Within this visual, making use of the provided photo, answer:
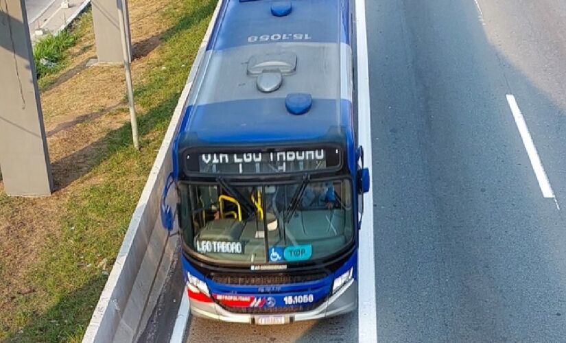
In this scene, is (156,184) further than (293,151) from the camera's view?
Yes

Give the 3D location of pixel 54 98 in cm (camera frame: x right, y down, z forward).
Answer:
(-445, -142, 1484)

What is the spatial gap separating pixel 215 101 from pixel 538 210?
203 inches

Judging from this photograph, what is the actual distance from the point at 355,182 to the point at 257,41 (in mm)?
2743

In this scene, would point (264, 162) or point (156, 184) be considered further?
point (156, 184)

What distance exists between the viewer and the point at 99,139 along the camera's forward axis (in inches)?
521

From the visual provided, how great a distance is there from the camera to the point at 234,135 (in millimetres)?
7816

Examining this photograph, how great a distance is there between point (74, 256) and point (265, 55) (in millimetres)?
3754

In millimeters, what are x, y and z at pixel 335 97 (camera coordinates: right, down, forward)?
(599, -836, 8633)

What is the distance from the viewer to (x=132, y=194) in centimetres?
1152

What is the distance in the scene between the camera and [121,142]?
13.0 meters

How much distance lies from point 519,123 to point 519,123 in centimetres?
3

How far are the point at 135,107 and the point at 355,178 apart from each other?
23.7 feet

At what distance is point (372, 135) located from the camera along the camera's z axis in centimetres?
1286

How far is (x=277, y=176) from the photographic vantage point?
7652mm

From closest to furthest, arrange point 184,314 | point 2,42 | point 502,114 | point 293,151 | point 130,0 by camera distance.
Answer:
1. point 293,151
2. point 184,314
3. point 2,42
4. point 502,114
5. point 130,0

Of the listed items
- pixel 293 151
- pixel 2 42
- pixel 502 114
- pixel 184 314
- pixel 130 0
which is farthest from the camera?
pixel 130 0

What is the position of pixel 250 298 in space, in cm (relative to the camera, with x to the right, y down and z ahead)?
(-35, 136, 819)

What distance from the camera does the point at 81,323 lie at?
8.98 m

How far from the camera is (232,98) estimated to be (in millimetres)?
8586

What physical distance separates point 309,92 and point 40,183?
16.7 feet

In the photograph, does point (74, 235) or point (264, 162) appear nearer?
point (264, 162)

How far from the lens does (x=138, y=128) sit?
13.2m
